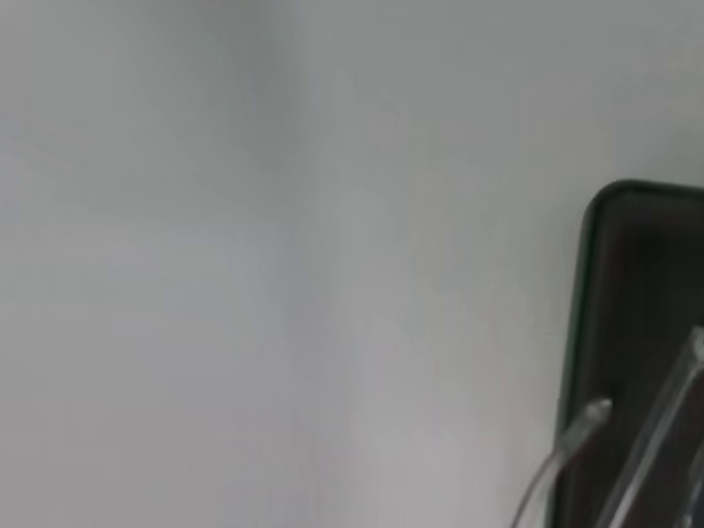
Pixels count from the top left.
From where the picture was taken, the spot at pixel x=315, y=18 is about 25.2 centimetres away.
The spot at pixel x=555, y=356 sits 24.0 centimetres from the camera.
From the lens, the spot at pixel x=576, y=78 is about 24.8 centimetres away.
